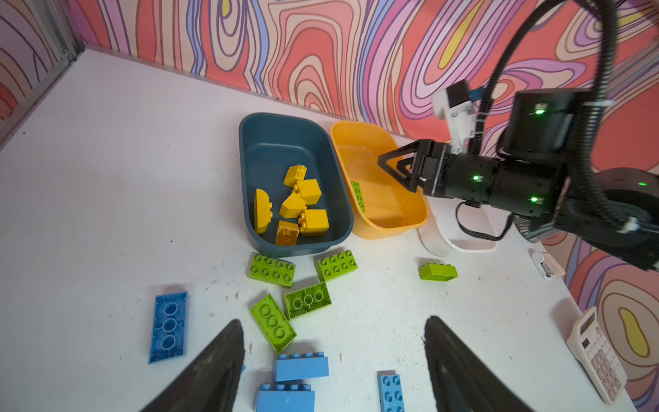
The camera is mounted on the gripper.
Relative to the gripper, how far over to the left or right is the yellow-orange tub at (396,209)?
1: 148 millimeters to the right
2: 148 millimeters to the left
1: 148 millimeters to the right
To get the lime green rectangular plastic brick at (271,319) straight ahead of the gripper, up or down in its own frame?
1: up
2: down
2: down
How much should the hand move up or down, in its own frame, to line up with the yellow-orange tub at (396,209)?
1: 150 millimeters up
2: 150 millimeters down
2: 150 millimeters down
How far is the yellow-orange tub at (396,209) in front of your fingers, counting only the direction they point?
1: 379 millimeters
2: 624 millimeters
1: 379 millimeters
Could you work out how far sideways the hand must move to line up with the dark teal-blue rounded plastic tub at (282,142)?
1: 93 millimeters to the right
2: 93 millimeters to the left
2: 93 millimeters to the left
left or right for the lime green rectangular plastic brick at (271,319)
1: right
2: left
2: left
